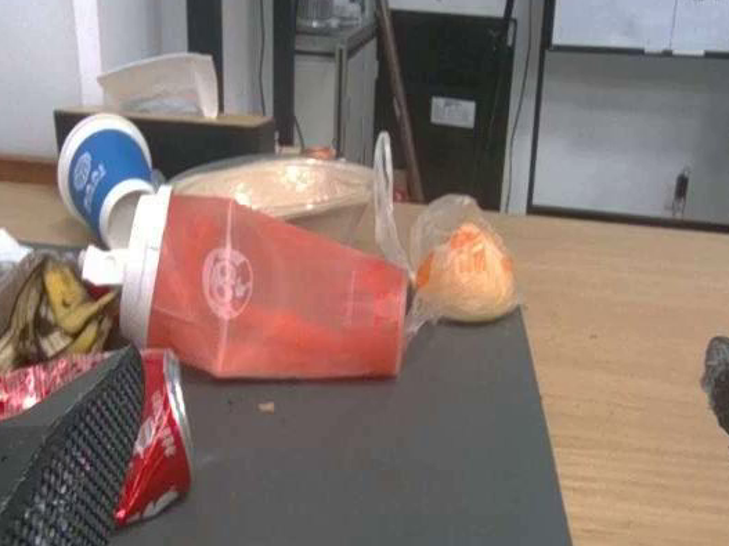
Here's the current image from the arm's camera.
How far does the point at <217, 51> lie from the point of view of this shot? It's 0.946 m away.
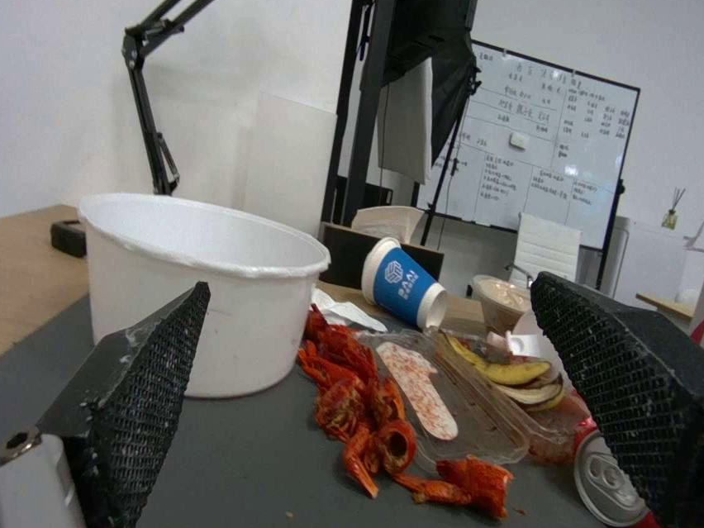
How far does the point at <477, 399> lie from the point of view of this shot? It's 0.380 m away.
